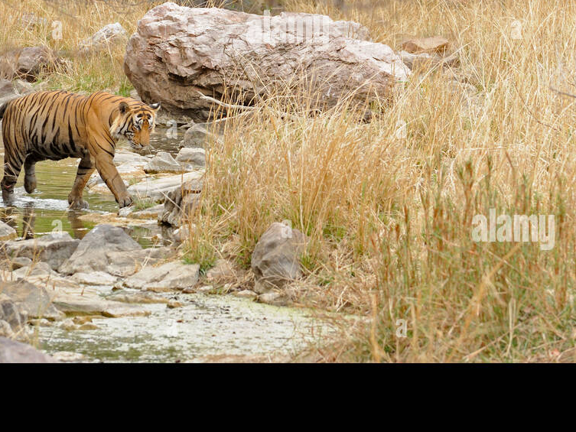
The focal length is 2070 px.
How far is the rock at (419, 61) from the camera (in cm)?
1884.4
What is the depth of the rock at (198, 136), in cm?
1956.2
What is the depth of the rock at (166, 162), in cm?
1685.9
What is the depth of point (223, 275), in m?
10.703
